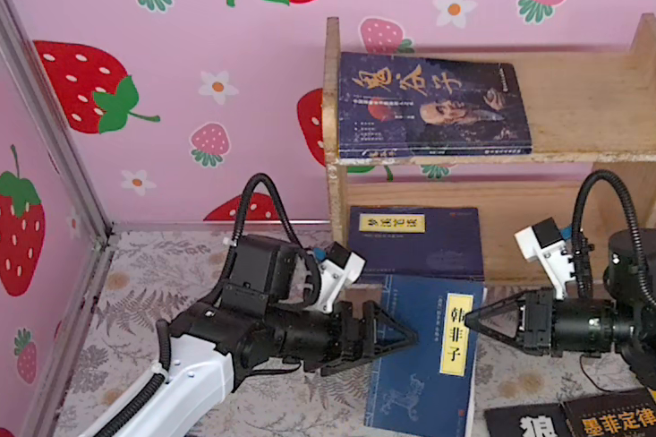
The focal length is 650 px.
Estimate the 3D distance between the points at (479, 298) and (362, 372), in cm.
35.5
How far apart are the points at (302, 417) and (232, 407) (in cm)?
11.1
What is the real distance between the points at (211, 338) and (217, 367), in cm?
3.2
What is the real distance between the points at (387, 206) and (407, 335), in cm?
26.1
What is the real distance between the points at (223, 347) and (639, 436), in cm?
65.2
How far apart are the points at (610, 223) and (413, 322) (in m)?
0.365
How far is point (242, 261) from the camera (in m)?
0.662
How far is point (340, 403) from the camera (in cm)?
100.7
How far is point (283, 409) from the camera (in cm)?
100.3
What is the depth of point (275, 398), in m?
1.007
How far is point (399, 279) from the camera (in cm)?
78.8
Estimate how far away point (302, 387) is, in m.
1.021
